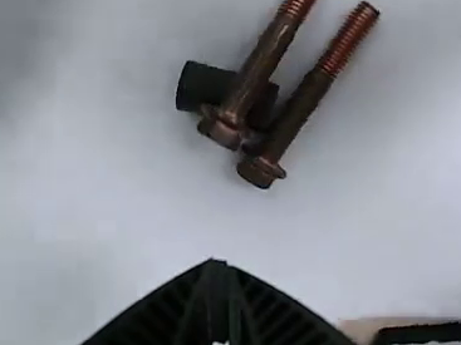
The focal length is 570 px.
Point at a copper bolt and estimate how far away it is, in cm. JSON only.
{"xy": [261, 168], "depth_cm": 20.2}
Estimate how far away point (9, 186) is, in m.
0.227
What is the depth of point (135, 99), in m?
0.212
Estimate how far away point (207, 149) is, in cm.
21.6
